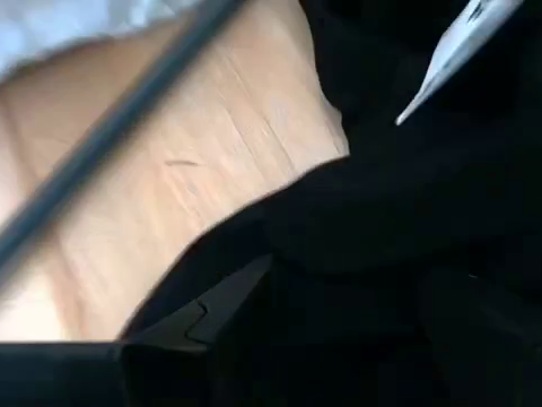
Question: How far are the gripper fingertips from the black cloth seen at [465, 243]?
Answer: 1.5 in

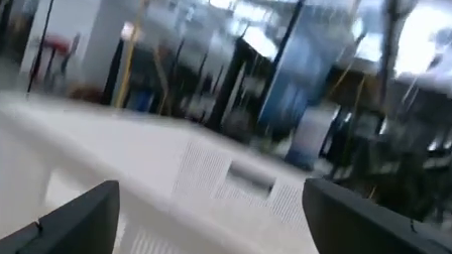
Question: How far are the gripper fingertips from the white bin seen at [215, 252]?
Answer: 3.0 in

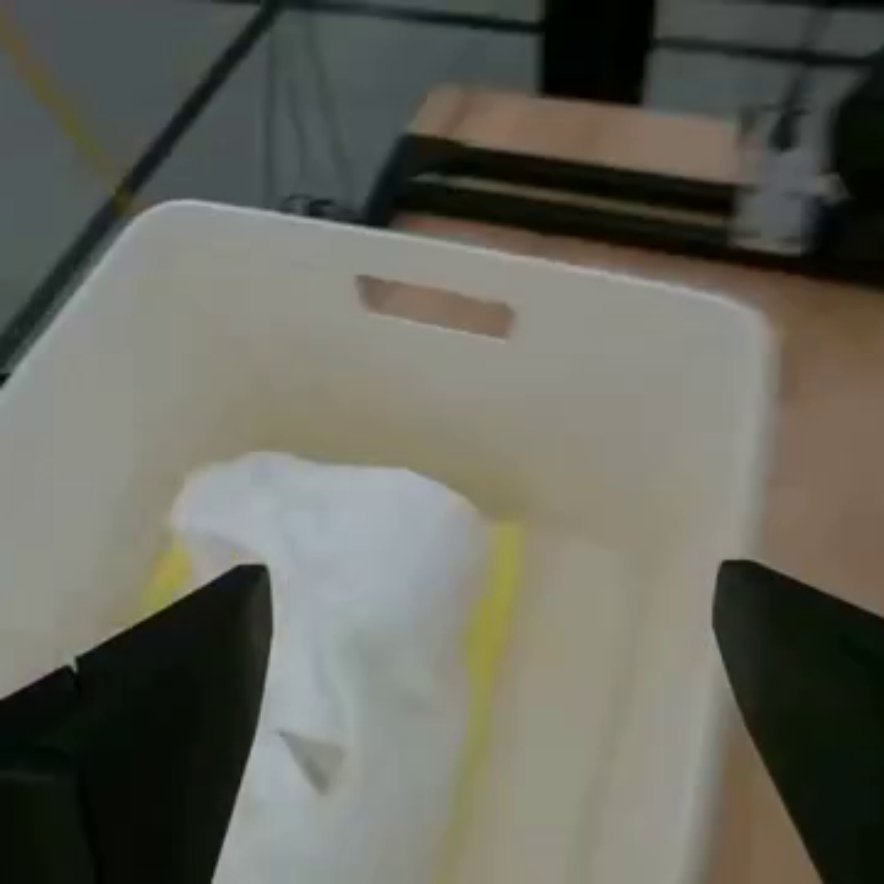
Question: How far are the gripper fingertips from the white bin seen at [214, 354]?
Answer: 13.6 in

